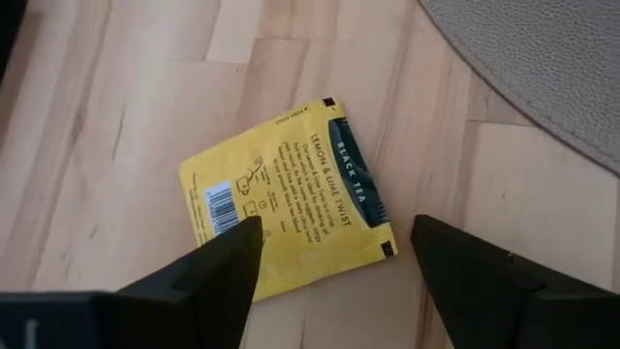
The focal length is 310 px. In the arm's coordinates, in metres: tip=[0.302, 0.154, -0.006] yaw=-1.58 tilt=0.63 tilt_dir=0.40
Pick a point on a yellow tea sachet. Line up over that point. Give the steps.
Yellow tea sachet: pixel (286, 197)
Where the gripper would land: (342, 232)
Error right in the picture ≈ -0.020 m
Error up in the picture ≈ 0.014 m
Picture right, in the arm's axes = (cos(yaw), sin(yaw)) = (cos(-1.58), sin(-1.58)) = (-0.009, -1.000)
Picture up, in the arm's axes = (-sin(yaw), cos(yaw)) = (1.000, -0.009)
Move = error right * picture right + error up * picture up = -0.020 * (-0.009, -1.000) + 0.014 * (1.000, -0.009) = (0.014, 0.020) m
Target = tip + move = (0.302, 0.154) + (0.014, 0.020) = (0.316, 0.174) m
Distance to move = sqrt(0.014^2 + 0.020^2) = 0.024 m
Lined up already (within 0.02 m)? 0.024 >= 0.02, so no
